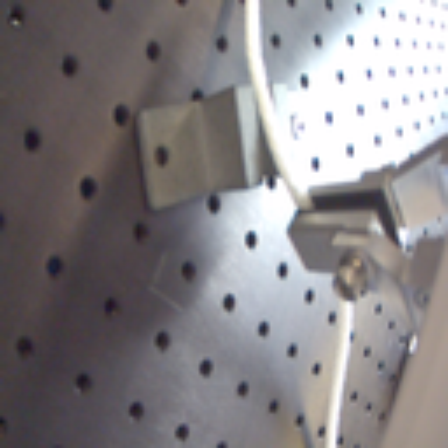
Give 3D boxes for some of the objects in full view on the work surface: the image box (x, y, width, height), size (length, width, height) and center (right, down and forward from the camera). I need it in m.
1. grey metal bracket: [136, 88, 137, 122]; [0.043, 0.029, 0.028]; [-0.007, -0.022, 0.139] m

